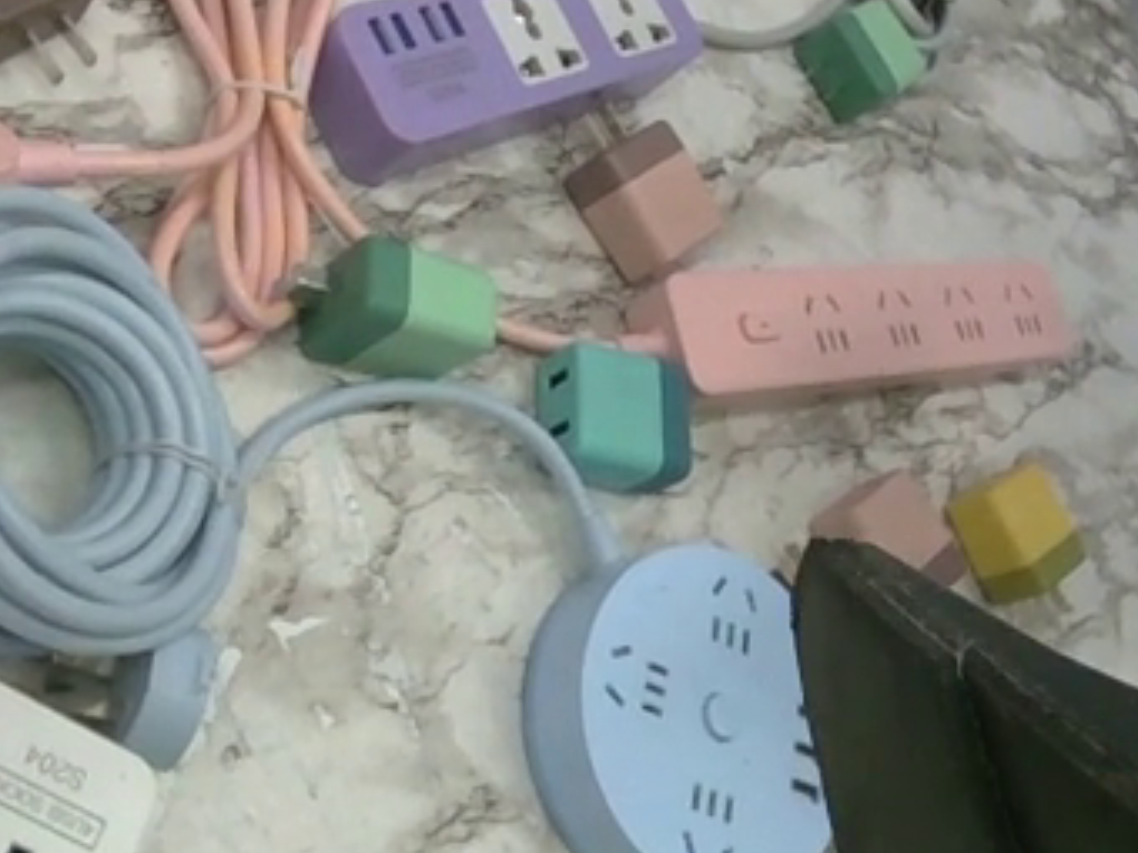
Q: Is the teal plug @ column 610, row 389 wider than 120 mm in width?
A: no
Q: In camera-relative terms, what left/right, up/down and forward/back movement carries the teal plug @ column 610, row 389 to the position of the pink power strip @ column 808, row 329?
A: 78 mm right, 22 mm up, 58 mm forward
